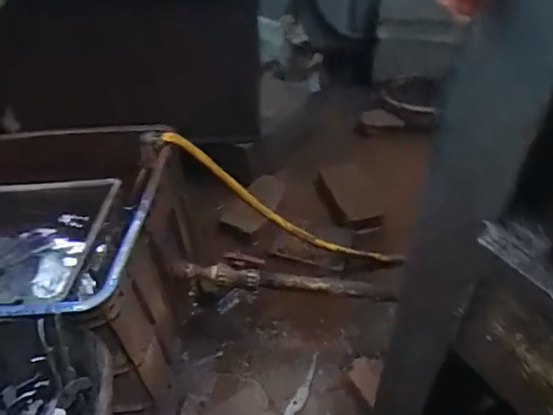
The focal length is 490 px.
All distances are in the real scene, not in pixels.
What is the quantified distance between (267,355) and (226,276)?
22.0 centimetres

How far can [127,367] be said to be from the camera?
2.669 feet

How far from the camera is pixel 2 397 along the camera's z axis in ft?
2.491

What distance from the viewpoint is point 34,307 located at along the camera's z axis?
2.396ft

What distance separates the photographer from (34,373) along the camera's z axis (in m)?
0.732

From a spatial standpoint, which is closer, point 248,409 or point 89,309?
point 89,309

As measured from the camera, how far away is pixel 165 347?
102.8 cm

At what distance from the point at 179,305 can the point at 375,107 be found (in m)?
1.162

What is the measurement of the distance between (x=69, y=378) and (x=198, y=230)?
80.7 cm

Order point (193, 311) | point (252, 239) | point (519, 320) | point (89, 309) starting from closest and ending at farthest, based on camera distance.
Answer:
point (519, 320) → point (89, 309) → point (193, 311) → point (252, 239)

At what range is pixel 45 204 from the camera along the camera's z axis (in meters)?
1.118

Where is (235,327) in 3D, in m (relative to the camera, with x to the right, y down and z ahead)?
(-0.100, 0.288, 1.170)

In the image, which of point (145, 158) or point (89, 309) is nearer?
point (89, 309)

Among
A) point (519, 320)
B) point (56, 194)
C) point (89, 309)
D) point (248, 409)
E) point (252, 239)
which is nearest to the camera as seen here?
point (519, 320)

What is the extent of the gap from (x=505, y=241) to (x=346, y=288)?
2.125 ft

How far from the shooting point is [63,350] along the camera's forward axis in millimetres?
706

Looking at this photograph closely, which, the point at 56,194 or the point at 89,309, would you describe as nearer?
the point at 89,309

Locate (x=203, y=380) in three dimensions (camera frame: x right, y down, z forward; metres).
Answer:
(-0.153, 0.363, 1.021)

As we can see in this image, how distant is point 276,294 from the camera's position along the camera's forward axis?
48.29 inches

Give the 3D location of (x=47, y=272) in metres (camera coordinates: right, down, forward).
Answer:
(-0.468, 0.133, 0.995)

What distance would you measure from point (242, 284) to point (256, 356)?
0.662 feet

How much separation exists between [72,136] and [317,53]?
1649mm

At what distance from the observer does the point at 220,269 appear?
1028 millimetres
